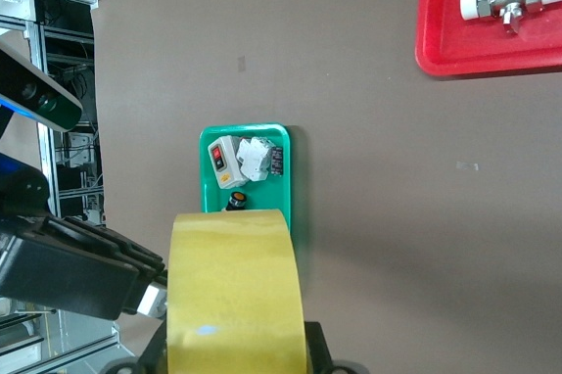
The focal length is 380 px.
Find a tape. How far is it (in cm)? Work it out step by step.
Pixel: (235, 323)
Edges: (167, 327), (302, 321)
Apparent span = √((302 - 167)² + (327 - 321)²) = 135 px
Actual span ≈ 4.8 cm
Distance from the camera = focal length × actual span / apparent span = 380 × 4.8 / 135 = 13.5 cm
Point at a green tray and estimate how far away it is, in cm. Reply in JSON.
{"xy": [268, 194], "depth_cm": 76.2}
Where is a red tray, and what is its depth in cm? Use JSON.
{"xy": [453, 45], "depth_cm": 49.8}
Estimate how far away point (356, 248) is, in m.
0.651
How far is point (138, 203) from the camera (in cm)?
115.1
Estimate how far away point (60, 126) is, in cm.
21.1
